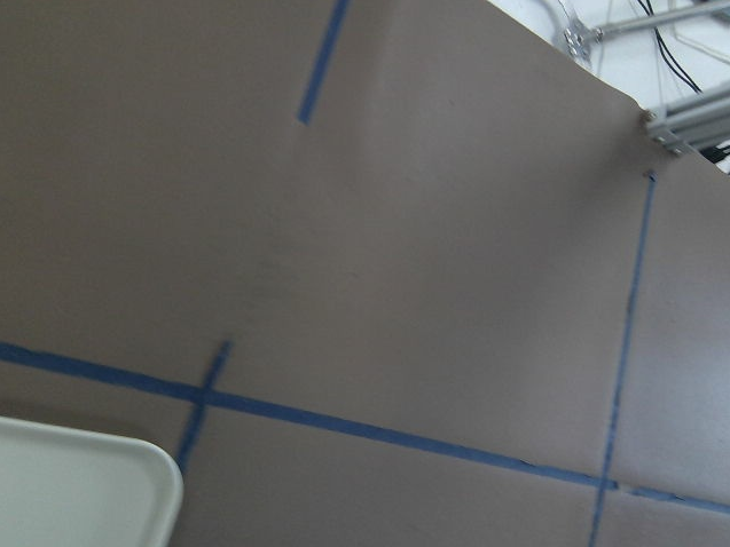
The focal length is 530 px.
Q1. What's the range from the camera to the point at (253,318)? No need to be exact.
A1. Maybe 36 cm.

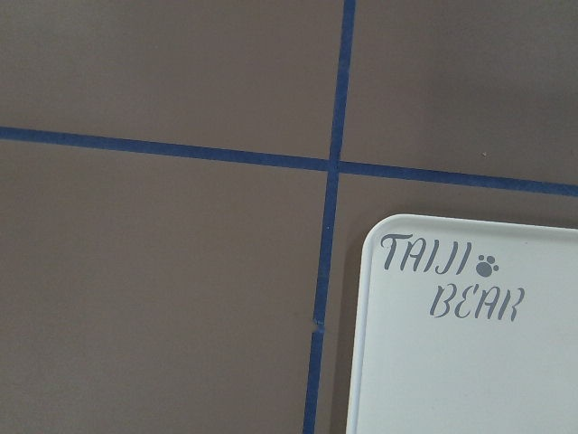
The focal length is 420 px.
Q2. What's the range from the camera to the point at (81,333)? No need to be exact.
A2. Maybe 35 cm.

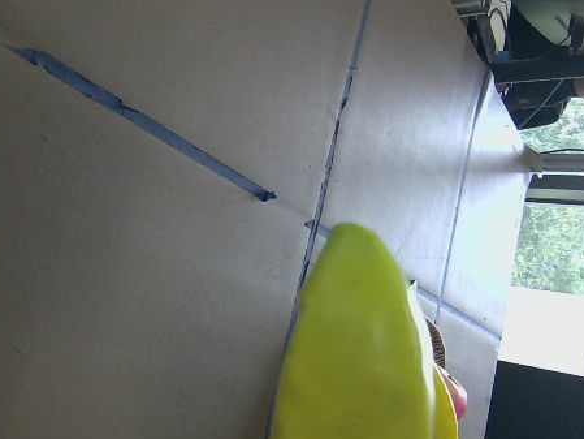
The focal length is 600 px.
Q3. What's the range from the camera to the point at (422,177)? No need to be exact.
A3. Maybe 84 cm.

